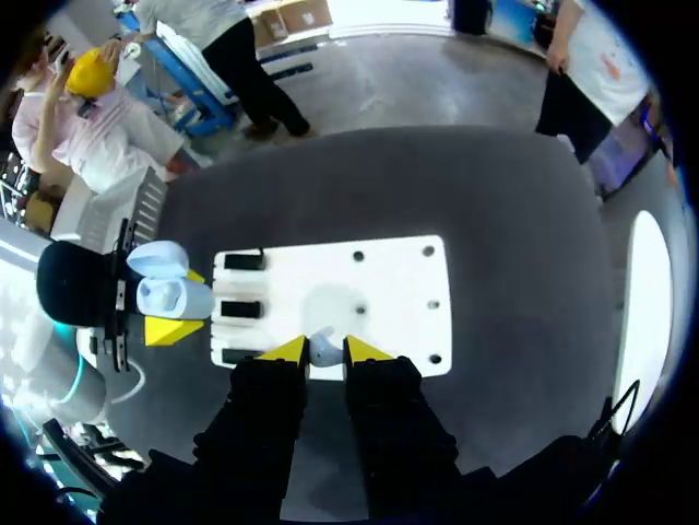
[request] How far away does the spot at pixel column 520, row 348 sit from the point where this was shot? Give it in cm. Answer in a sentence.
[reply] The spot at pixel column 520, row 348 has a depth from the camera of 19.7 cm.
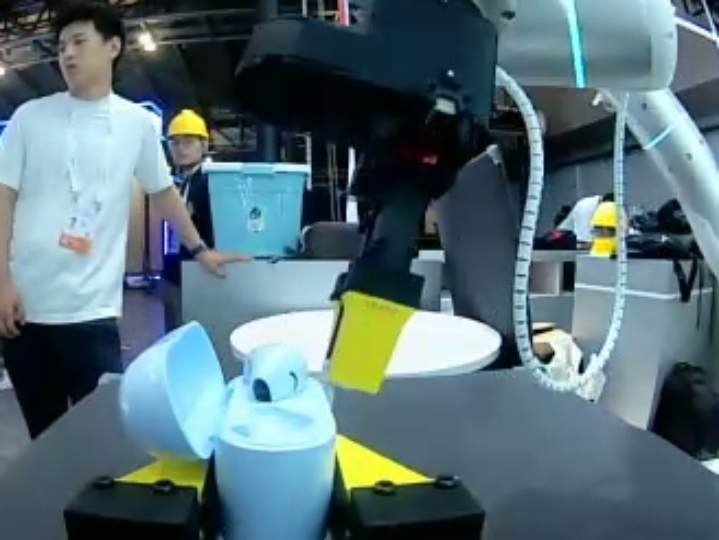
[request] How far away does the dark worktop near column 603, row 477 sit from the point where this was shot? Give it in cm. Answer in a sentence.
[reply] The dark worktop near column 603, row 477 has a depth from the camera of 35.6 cm.
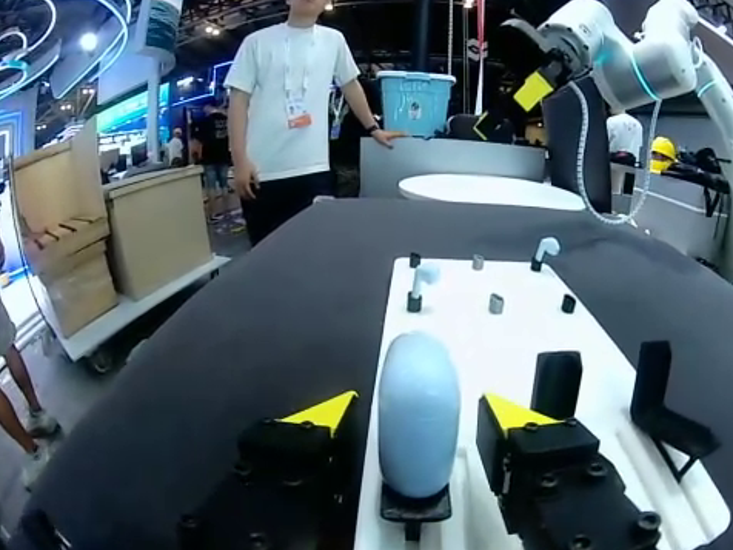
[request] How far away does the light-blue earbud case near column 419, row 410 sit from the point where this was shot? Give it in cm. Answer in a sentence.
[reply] The light-blue earbud case near column 419, row 410 has a depth from the camera of 7.6 cm.
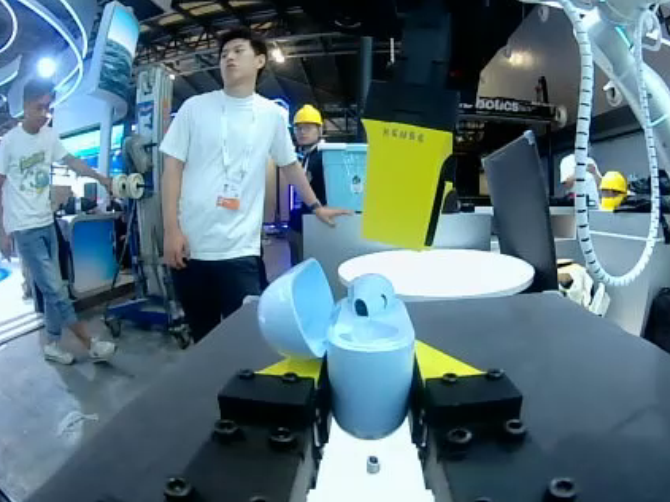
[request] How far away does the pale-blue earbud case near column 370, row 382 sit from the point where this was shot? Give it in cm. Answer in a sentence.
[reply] The pale-blue earbud case near column 370, row 382 has a depth from the camera of 9.1 cm.
